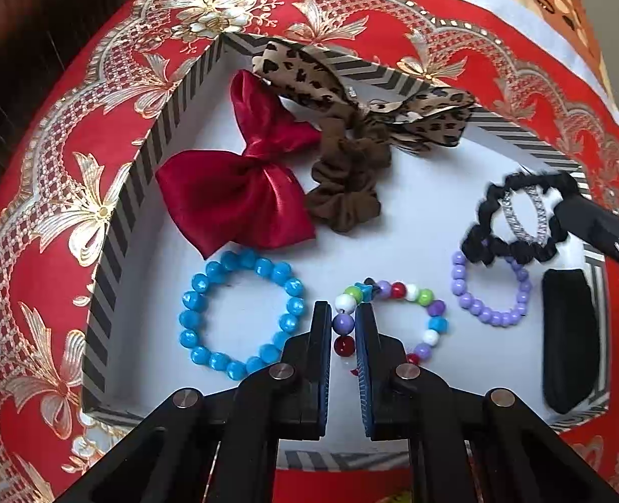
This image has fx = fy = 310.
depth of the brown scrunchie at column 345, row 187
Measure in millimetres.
163 millimetres.
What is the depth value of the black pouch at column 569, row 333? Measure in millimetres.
155 millimetres.
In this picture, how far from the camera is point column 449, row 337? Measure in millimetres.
165 millimetres.
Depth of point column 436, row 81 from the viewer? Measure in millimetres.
239 millimetres.
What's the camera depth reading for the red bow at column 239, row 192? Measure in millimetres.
144 millimetres.
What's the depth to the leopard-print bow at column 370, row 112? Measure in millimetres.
177 millimetres.
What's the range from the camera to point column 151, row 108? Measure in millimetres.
178 millimetres.
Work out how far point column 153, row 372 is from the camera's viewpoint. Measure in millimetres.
131 millimetres.
